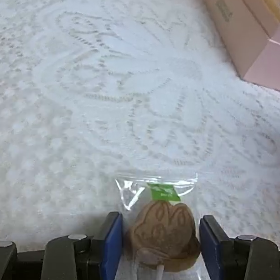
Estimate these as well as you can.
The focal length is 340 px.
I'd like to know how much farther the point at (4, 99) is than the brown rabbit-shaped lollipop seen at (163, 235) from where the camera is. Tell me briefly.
About 6 cm further away.
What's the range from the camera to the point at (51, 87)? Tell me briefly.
Roughly 22 cm from the viewpoint.
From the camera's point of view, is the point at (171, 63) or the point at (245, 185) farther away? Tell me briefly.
Probably the point at (171, 63).
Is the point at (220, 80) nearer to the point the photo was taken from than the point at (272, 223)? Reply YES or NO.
NO
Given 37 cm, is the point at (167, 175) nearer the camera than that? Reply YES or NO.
YES
